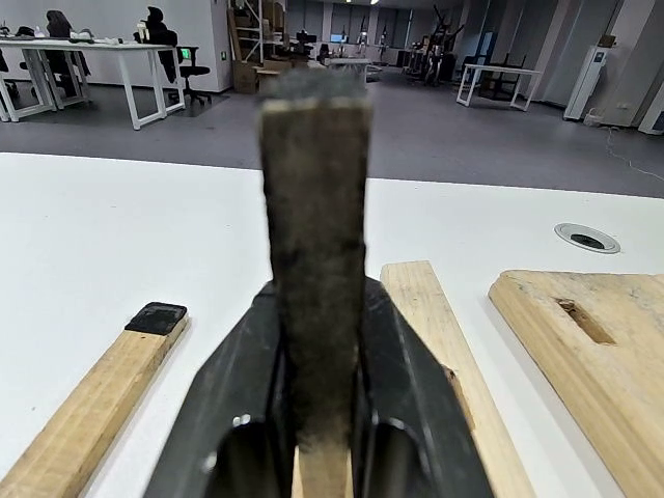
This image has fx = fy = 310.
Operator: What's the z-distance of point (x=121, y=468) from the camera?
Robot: Approximately 4.6 inches.
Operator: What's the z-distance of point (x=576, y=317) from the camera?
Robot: Approximately 6.8 inches.
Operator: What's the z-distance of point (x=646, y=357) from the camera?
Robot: Approximately 5.7 inches.
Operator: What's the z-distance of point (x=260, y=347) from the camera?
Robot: Approximately 2.4 inches.
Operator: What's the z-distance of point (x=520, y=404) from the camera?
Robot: Approximately 5.9 inches.
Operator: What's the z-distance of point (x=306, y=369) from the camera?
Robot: Approximately 2.4 inches.
